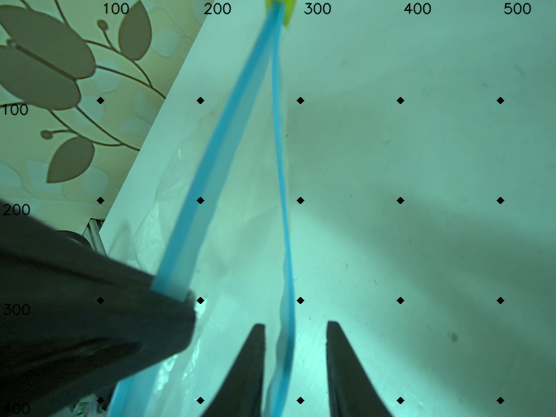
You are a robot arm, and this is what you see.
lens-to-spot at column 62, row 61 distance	18.8 inches
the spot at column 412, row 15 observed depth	7.8 inches
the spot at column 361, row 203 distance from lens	7.1 inches
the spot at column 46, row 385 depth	2.8 inches
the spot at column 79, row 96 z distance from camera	20.0 inches
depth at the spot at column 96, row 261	2.9 inches
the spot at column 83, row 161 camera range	21.7 inches
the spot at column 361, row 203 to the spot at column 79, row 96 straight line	24.2 inches
